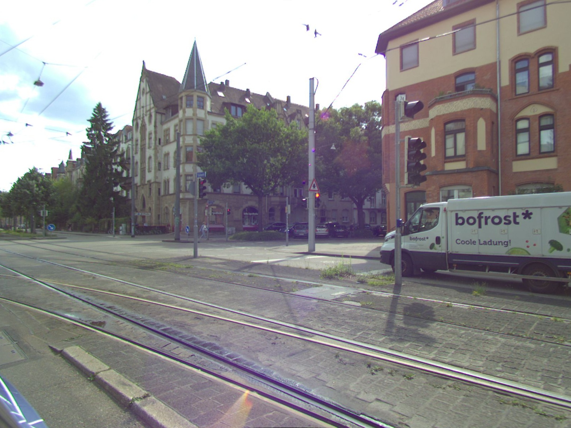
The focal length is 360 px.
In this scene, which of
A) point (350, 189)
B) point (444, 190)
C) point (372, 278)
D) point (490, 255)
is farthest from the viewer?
point (350, 189)

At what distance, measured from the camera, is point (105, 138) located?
189 feet

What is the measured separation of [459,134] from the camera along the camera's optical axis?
66.0ft

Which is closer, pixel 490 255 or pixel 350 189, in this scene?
pixel 490 255

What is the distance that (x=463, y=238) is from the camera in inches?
366

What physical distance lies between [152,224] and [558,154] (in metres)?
47.3

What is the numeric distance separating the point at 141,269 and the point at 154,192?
41.1 meters

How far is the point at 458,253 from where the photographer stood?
30.7ft

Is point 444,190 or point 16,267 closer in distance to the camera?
point 16,267

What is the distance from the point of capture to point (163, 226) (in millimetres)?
50889

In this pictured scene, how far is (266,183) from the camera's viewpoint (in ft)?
113

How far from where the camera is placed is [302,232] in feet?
125

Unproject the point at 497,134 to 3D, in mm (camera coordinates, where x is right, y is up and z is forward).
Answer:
(12247, 4470, 20388)

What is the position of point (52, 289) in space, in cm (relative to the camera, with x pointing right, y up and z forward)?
(-602, -189, 927)

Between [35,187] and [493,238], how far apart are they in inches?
2084

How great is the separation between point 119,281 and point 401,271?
8.30 meters

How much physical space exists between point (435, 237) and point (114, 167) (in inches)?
2345

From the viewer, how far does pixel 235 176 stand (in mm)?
32491

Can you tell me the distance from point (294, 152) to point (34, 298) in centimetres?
3035

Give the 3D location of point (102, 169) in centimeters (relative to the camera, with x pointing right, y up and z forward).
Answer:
(-2836, 668, 5566)

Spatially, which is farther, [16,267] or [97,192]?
[97,192]

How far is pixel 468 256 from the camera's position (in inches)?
361

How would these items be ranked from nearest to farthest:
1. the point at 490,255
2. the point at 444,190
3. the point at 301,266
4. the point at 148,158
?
the point at 490,255, the point at 301,266, the point at 444,190, the point at 148,158
